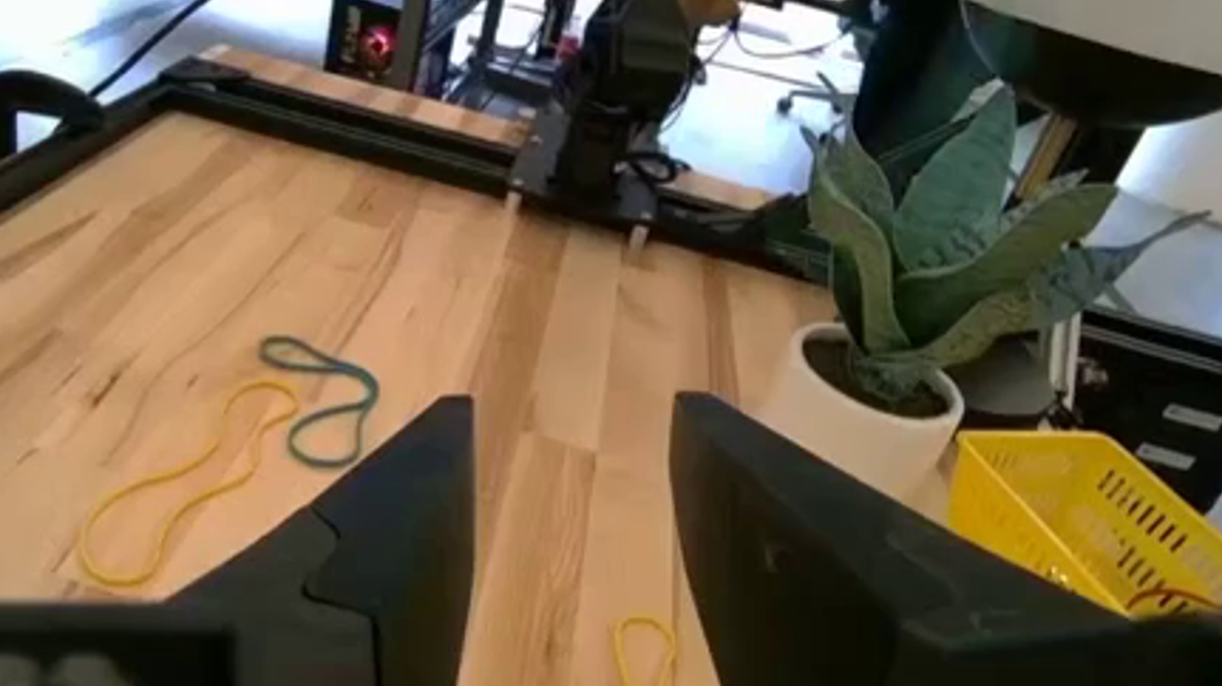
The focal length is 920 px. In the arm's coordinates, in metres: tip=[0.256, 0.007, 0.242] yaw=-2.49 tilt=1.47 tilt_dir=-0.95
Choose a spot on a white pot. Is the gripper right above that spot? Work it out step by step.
White pot: at (880, 446)
Where the gripper would land: below the picture
Offset right in the picture ~ 0.241 m
Offset up in the picture ~ 0.311 m
Picture right, in the arm's axes = (cos(yaw), sin(yaw)) = (cos(-2.49), sin(-2.49)) = (-0.795, -0.606)
Picture up, in the arm's axes = (-sin(yaw), cos(yaw)) = (0.606, -0.795)
Move = offset right * picture right + offset up * picture up = 0.241 * (-0.795, -0.606) + 0.311 * (0.606, -0.795) = (-0.003, -0.393) m
Target = tip + move = (0.256, 0.007) + (-0.003, -0.393) = (0.253, -0.386) m
Distance to move = sqrt((-0.003)**2 + (-0.393)**2) = 0.393 m
Lined up (within 0.02 m)? 0.393 >= 0.02, so no
